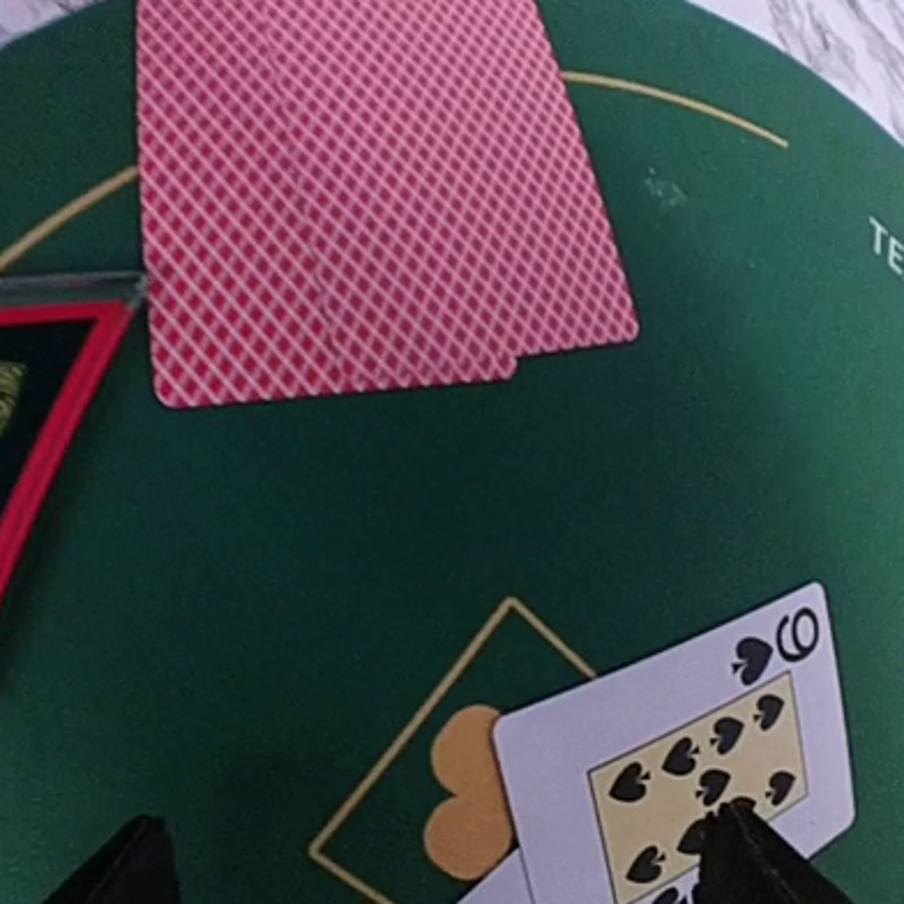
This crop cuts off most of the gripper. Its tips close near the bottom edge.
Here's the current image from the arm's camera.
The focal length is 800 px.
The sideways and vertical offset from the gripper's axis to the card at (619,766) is 1.3 inches to the right and 1.0 inches down.
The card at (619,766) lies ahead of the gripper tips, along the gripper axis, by 1.5 inches.
